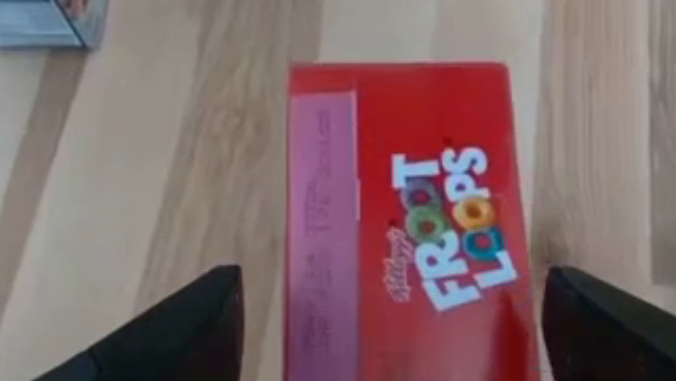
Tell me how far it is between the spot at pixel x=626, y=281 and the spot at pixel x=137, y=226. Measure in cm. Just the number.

17.7

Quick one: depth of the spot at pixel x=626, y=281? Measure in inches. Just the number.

9.6

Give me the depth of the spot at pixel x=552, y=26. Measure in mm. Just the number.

281

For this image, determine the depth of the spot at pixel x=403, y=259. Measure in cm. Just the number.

11.9

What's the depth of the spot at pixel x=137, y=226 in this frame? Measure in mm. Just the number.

248

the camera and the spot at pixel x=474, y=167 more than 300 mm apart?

No.

